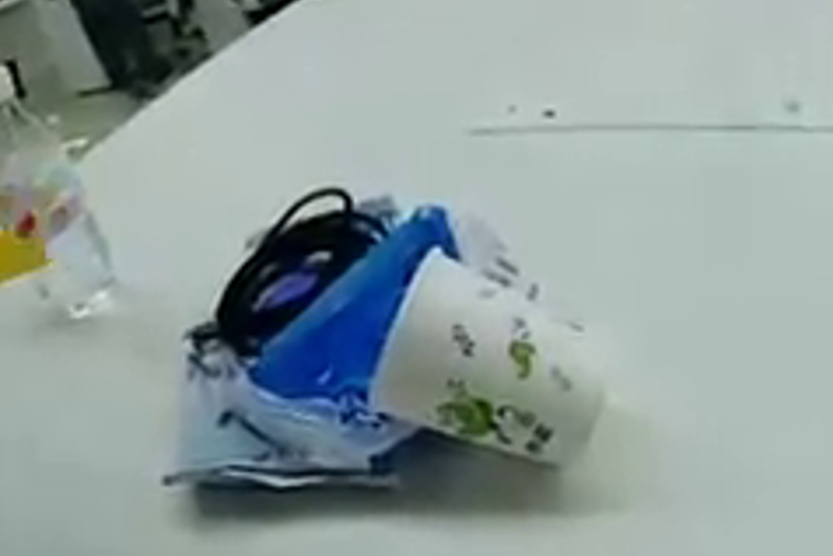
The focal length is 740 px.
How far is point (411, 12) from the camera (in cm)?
94.4
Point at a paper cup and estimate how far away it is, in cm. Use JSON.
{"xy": [481, 368], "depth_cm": 25.9}
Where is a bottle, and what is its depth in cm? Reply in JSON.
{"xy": [29, 190], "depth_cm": 42.6}
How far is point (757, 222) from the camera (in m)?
0.383
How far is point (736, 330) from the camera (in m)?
0.319
